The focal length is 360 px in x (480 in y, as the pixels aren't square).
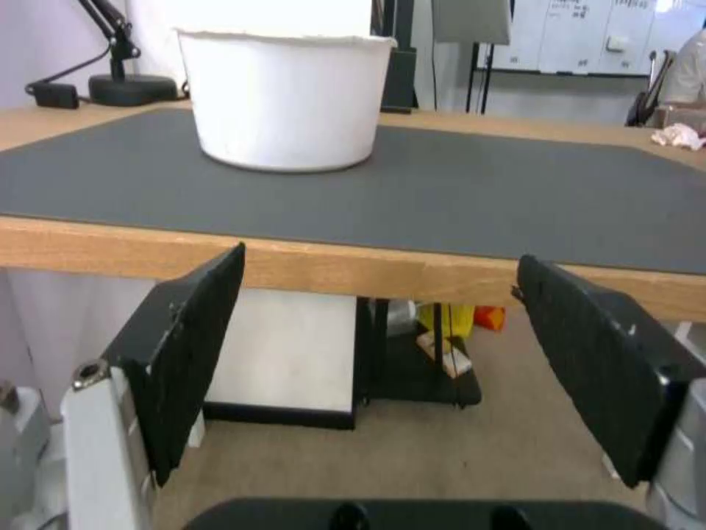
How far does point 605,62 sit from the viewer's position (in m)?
2.69

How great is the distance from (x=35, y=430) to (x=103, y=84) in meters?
0.72

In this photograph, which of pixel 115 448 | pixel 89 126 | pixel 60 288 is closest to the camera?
pixel 115 448

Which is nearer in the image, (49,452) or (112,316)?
(49,452)

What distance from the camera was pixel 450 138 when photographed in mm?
557

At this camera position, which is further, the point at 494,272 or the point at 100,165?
the point at 100,165

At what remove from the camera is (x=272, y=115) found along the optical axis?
0.32 meters

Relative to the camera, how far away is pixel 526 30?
2624 millimetres

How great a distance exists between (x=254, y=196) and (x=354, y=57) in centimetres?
13.1

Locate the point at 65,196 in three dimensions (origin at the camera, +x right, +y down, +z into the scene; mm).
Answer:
(-223, -41, 274)

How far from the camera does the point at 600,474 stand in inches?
43.27

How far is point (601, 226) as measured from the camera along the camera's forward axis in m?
0.30

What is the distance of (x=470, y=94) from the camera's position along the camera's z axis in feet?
8.95

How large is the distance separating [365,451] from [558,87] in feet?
9.40

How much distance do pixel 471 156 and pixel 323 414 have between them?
0.87 metres

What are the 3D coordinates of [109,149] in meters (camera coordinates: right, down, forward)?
(-0.260, -0.094, 0.379)

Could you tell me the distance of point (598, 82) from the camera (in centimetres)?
288.1

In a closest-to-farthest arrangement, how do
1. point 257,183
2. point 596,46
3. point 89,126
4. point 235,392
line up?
point 257,183, point 89,126, point 235,392, point 596,46

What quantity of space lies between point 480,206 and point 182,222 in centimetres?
24.4

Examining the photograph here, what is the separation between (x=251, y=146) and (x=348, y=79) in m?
0.10

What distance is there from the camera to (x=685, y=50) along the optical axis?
5.601ft

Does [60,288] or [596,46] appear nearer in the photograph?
[60,288]

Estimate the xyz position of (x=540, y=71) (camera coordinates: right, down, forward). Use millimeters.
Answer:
(1426, -1117, 2708)
